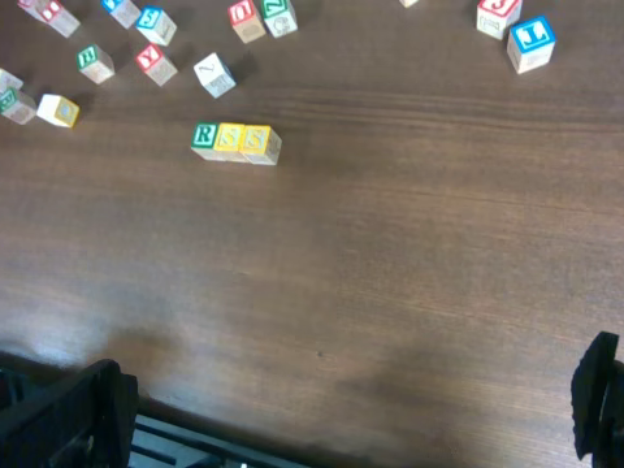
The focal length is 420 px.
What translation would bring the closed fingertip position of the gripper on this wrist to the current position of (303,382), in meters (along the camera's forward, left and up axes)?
(0.294, 0.012, -0.102)

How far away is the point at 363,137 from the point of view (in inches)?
16.91

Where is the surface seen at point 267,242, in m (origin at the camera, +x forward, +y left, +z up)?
(0.436, 0.045, -0.009)

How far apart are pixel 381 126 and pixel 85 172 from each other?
0.38m

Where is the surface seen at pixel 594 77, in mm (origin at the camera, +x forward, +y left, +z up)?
(369, -258, 143)

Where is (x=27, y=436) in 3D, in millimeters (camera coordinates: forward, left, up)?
(64, 42, -30)

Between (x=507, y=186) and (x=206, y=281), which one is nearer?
(x=507, y=186)

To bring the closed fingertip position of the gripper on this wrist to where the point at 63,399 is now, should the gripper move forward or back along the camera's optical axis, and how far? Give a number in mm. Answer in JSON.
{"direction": "back", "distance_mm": 22}

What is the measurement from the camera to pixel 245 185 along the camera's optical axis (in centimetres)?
46.2

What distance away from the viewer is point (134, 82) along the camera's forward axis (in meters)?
0.56

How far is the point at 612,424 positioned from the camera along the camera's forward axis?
77 mm

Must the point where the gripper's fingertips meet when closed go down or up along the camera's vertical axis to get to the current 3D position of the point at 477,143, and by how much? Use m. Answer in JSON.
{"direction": "up", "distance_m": 0.120}

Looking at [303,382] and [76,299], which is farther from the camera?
[76,299]

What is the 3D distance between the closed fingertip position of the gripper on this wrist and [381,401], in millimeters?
295

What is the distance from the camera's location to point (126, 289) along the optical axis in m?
0.48

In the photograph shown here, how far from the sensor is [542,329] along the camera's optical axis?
0.33 meters

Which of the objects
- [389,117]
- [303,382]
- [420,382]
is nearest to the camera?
[420,382]

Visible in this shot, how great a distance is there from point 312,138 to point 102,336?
31.7cm

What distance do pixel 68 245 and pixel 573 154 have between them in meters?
0.56

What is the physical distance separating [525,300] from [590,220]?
0.09 m

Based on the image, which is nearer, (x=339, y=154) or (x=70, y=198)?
(x=339, y=154)

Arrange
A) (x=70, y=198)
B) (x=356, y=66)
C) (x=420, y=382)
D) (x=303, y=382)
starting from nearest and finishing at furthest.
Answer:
1. (x=420, y=382)
2. (x=303, y=382)
3. (x=356, y=66)
4. (x=70, y=198)

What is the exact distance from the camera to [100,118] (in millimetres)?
558

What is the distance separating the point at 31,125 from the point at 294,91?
0.39 m

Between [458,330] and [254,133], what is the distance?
0.28m

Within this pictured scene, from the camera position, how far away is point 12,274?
540 mm

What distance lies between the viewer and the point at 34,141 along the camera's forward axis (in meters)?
0.59
